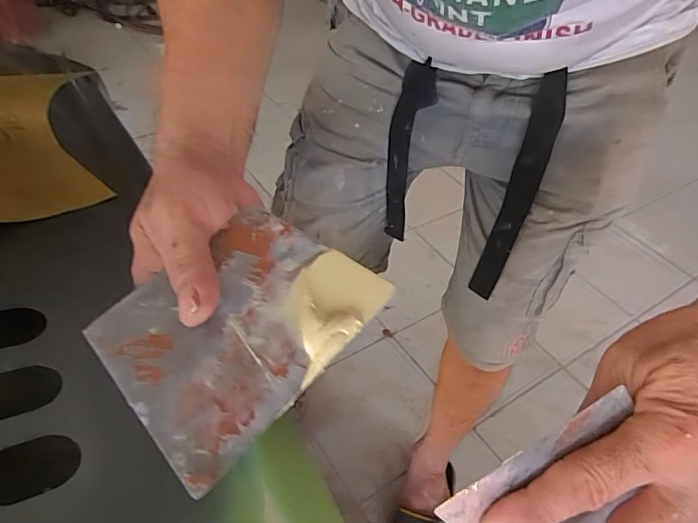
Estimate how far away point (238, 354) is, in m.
0.245
